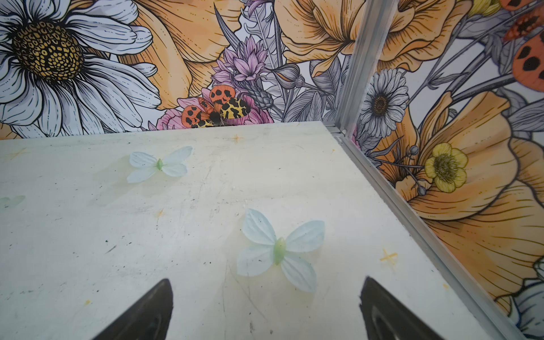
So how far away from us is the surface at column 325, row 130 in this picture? Approx. 41.6 cm.
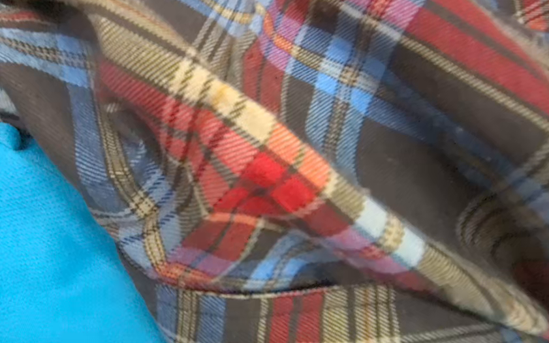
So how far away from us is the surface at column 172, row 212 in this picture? Approx. 11.0 cm.
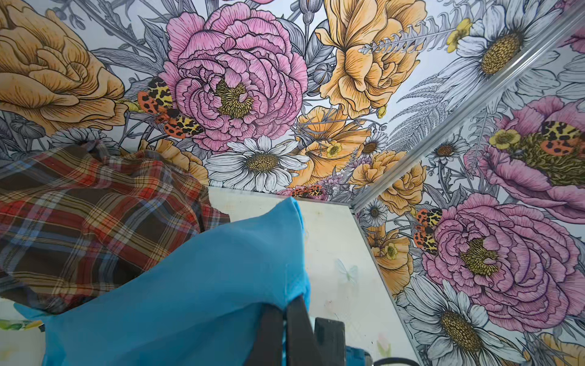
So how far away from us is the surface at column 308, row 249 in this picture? Approx. 71.5 cm.
